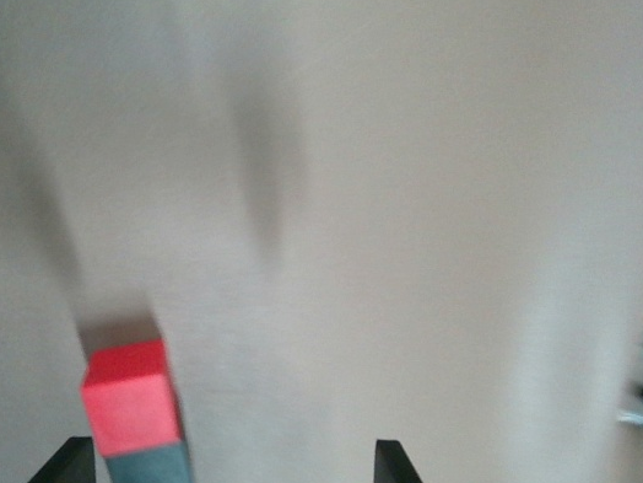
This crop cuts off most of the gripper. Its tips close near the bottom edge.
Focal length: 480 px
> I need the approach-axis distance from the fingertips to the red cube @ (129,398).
Roughly 12 millimetres.
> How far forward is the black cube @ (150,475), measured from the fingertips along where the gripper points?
21 millimetres from the fingertips.
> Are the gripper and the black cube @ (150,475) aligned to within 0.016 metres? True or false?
False
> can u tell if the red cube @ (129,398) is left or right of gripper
Left, no doubt.
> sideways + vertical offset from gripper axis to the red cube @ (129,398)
Move 40 millimetres left and 21 millimetres up.
